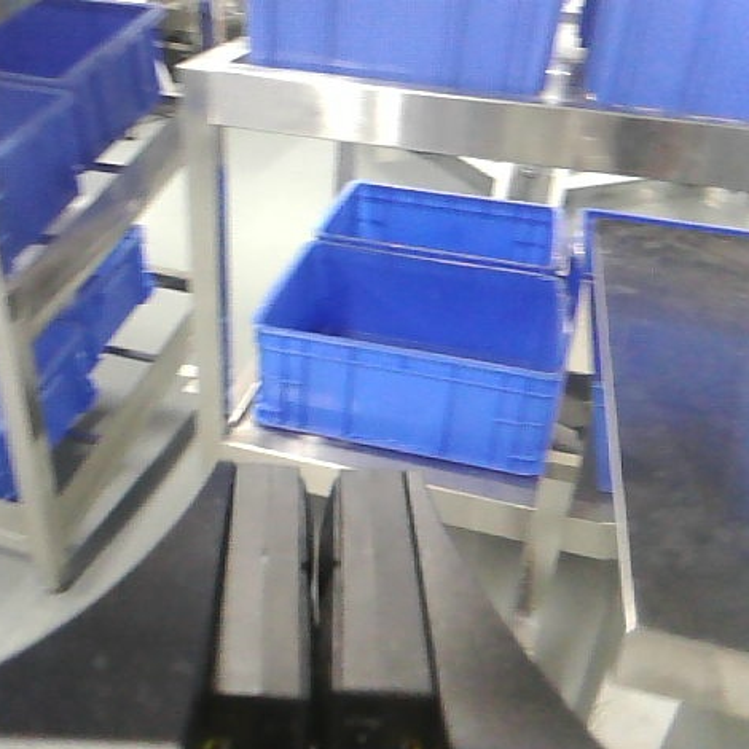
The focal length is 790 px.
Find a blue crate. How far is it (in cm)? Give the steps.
Position in the image: (472, 47)
Endpoints: (252, 47), (550, 47)
Apparent size = 550 − 252 = 298 px
True size ≈ 30.3 cm
Depth = focal length × true size ÷ apparent size = 790 × 30.3 ÷ 298 = 80.3 cm
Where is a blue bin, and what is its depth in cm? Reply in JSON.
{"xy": [735, 59], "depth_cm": 73.0}
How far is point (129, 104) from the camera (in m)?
1.309
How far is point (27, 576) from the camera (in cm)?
138.1
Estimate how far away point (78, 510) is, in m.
1.366
